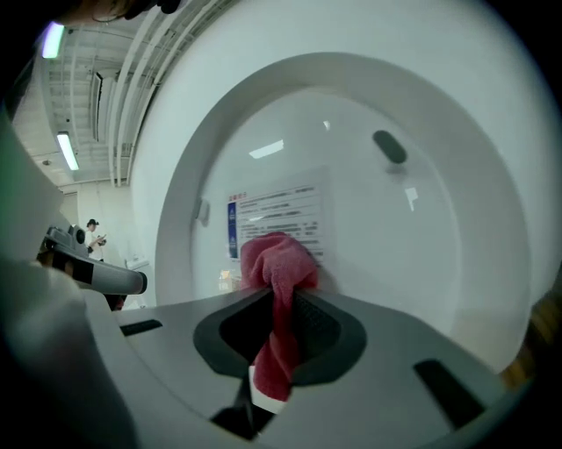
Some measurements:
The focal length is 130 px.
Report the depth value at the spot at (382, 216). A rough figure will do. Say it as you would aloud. Ten centimetres
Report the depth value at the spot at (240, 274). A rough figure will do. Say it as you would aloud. Seventeen centimetres
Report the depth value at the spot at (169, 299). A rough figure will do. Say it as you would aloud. Eighteen centimetres
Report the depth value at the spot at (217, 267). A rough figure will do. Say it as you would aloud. Nineteen centimetres
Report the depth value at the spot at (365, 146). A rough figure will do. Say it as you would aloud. Eleven centimetres
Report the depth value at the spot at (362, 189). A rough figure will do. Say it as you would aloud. Eleven centimetres
